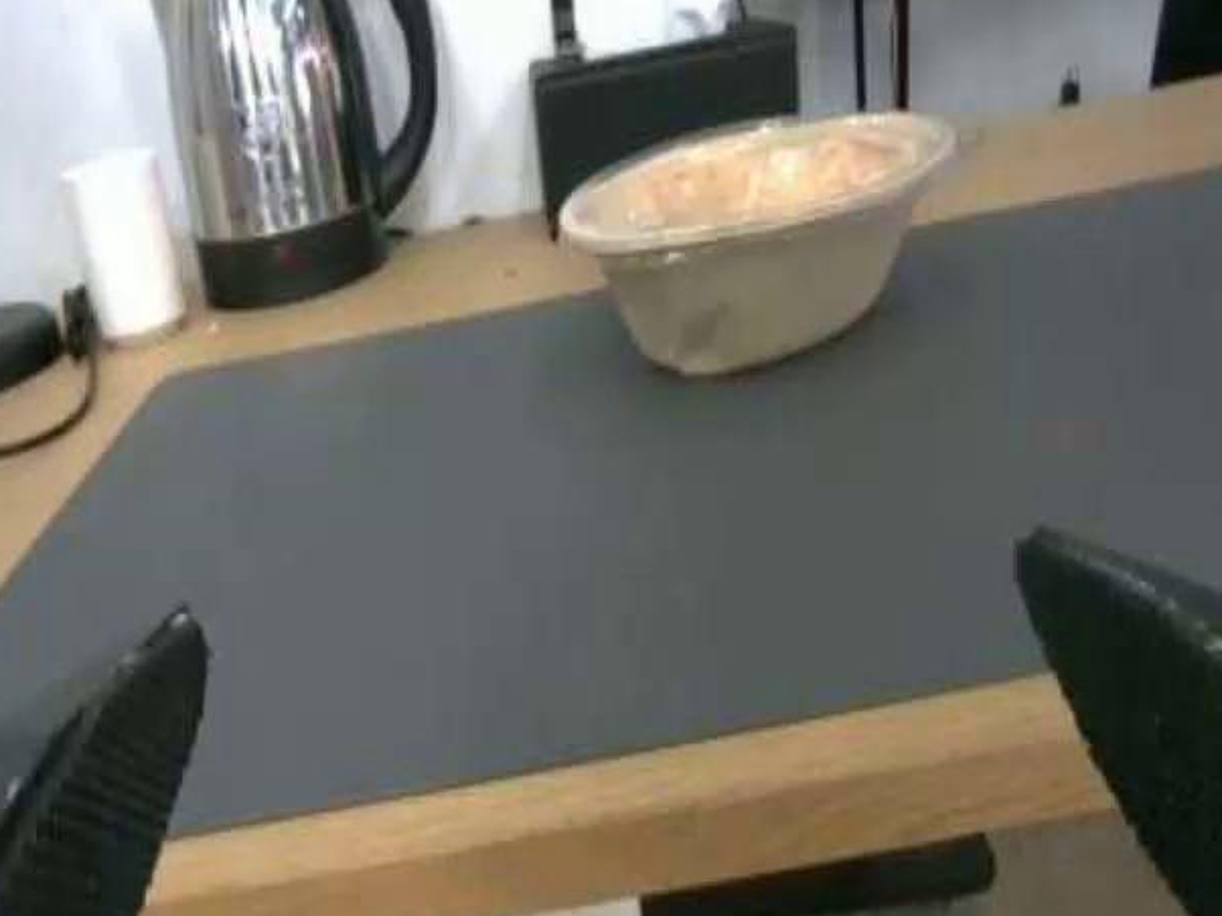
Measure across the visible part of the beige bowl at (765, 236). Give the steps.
True size ~ 15.7 cm
Edge pixels: (610, 292), (942, 174)
Apparent size = sqrt((942 - 610)**2 + (292 - 174)**2) = 352 px
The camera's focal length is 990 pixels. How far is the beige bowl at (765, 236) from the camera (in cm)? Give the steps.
Distance = focal length * true size / apparent size = 990 * 15.7 / 352 = 44.2 cm
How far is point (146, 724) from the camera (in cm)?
10.1
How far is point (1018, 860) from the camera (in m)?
1.391
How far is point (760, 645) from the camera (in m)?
0.298
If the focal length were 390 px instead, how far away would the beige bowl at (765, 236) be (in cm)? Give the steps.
Distance = focal length * true size / apparent size = 390 * 15.7 / 352 = 17.4 cm
